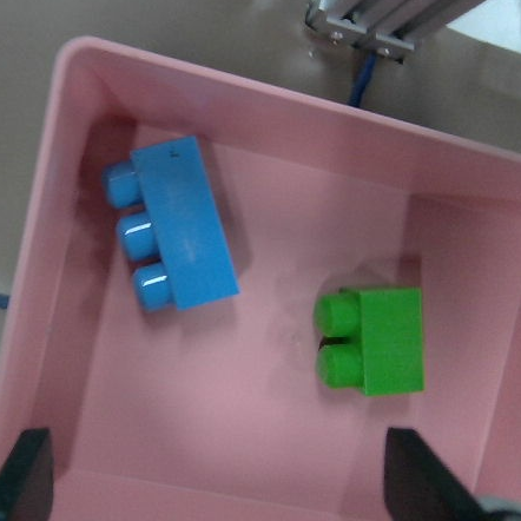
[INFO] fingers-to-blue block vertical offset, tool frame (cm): up by 5
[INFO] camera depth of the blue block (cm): 32
